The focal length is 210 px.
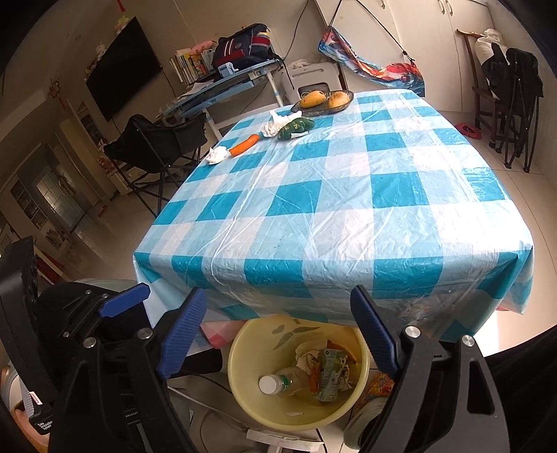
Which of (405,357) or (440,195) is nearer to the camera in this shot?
(405,357)

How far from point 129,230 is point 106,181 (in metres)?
2.17

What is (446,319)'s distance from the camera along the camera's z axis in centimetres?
17.4

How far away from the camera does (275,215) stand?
220 millimetres

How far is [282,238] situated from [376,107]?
0.35 m

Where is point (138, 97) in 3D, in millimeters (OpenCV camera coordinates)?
(-1432, -1401, 1505)

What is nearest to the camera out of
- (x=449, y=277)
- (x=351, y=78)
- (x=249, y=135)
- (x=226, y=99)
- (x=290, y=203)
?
(x=449, y=277)

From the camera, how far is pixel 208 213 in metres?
0.27

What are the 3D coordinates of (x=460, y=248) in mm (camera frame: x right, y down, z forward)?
(134, 11, 115)

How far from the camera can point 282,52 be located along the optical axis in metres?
1.08

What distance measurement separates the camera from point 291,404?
32.2cm

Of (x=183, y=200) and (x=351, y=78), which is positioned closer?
(x=183, y=200)

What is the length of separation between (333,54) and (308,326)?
1.28m

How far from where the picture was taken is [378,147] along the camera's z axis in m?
0.24

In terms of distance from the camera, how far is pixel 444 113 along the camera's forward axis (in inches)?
35.68

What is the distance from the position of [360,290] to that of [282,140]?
0.33 metres

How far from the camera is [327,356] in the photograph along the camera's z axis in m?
0.41

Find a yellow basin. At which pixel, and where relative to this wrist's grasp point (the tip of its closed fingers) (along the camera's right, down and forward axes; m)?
(244, 383), offset (-0.058, 0.211, 0.159)

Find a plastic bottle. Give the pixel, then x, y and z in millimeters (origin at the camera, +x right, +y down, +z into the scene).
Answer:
(275, 383), at (-5, 263, 310)
